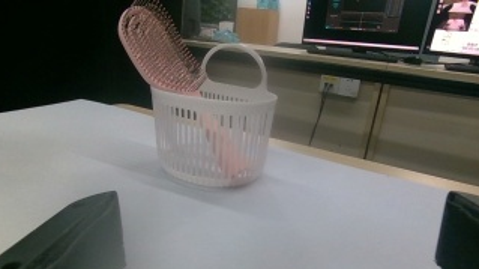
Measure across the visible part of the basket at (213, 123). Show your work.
Physical size ≈ 12.3 cm
Opposite edges: (155, 114), (272, 114)
Size in pixels = 272 − 155 = 117 px
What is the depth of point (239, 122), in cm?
31.7
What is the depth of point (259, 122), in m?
0.33
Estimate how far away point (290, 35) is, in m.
2.73
